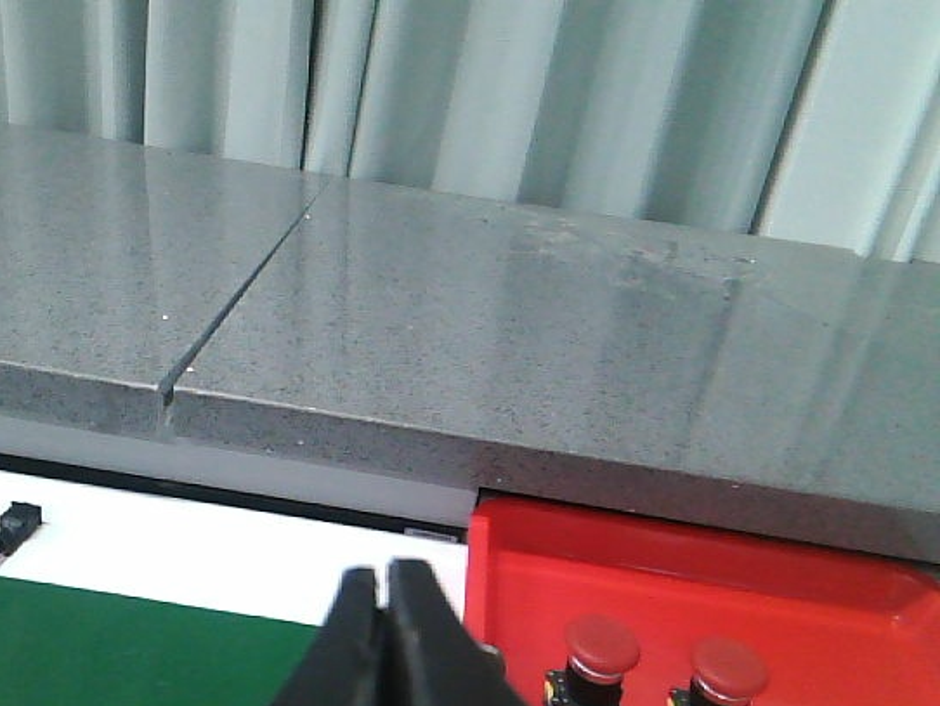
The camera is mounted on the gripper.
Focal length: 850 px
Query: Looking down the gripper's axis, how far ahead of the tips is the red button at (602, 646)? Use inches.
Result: The red button at (602, 646) is 10.3 in ahead.
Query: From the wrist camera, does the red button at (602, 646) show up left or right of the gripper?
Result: Right, I think.
